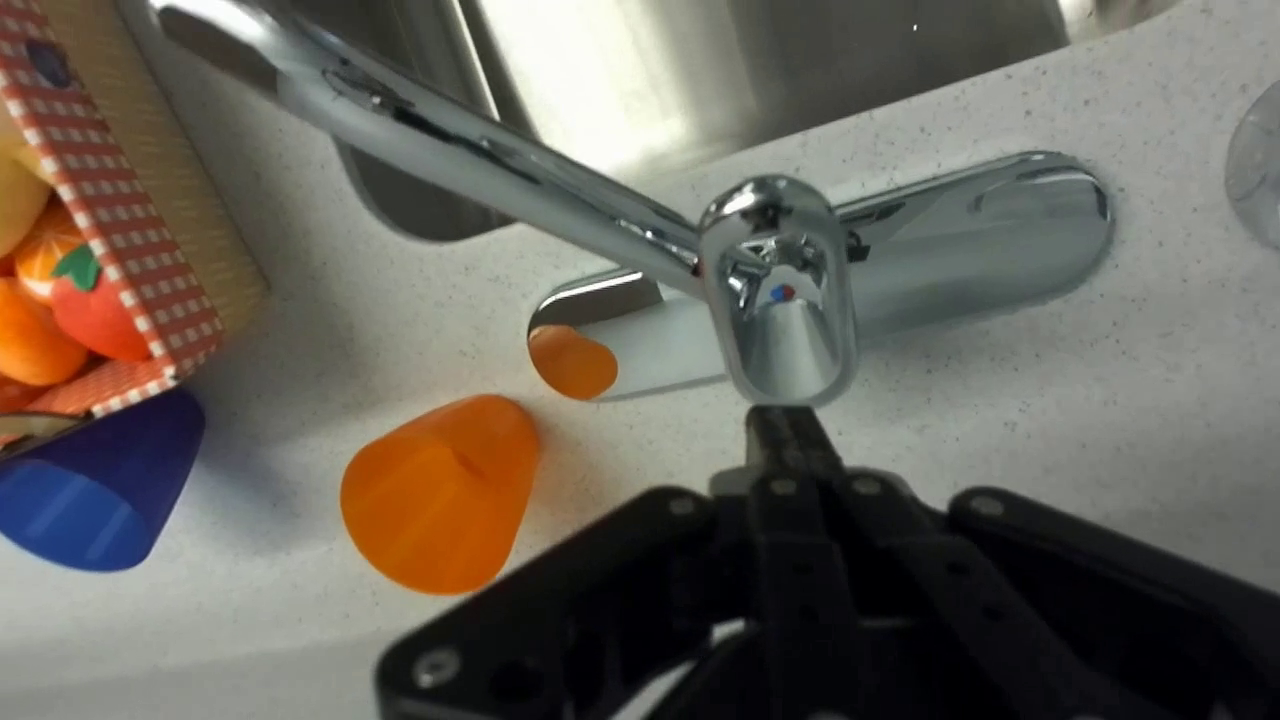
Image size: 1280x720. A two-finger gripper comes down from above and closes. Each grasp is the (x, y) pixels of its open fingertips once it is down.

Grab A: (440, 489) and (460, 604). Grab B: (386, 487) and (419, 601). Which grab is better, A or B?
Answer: A

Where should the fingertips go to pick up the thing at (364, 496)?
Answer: [[379, 423], [517, 556]]

